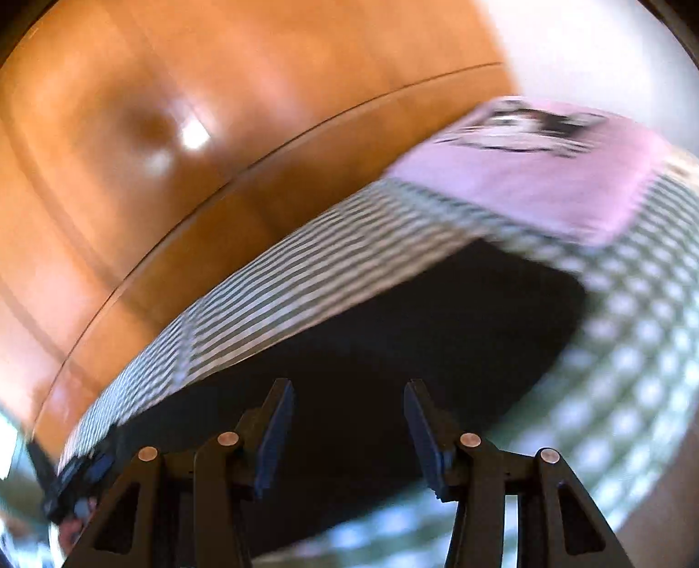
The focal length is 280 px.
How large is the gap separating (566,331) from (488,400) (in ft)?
0.254

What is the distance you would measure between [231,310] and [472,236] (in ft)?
1.195

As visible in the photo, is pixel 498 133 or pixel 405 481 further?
pixel 498 133

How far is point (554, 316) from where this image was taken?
0.552 feet

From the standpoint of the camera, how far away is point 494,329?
0.626 ft

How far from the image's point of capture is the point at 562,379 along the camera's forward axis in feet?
0.441

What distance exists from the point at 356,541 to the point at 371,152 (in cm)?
59.4

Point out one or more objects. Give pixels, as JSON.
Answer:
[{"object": "bed", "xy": [646, 357]}]

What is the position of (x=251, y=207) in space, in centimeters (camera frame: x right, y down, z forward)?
(-19.2, -15.3, 51.7)

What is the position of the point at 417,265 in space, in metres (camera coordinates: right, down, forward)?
(0.071, -0.020, 0.292)

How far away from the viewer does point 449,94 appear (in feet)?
1.685

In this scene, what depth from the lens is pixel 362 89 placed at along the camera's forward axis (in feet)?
1.527

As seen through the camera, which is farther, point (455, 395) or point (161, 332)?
point (161, 332)

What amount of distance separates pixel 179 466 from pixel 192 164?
53.1 centimetres

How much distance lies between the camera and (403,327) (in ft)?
0.782

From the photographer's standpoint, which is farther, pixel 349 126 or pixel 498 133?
pixel 349 126

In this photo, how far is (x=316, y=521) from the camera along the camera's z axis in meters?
0.138

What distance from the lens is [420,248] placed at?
1.025ft
